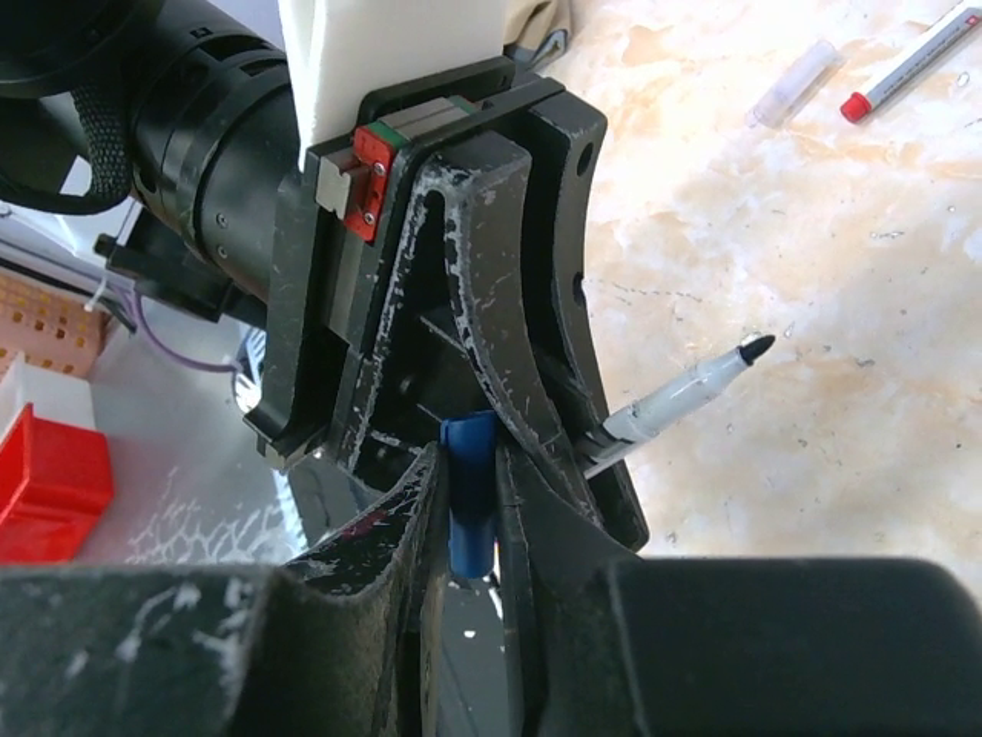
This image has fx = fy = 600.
Relative to the jaws, the side-to-side position of the bright red cap is 0.159 m right.
In camera coordinates, the cloth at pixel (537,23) has a depth of 0.377 m.
The sideways correction needed to align the end effector with the printed white pen at pixel (639,423) is 0.037 m right.
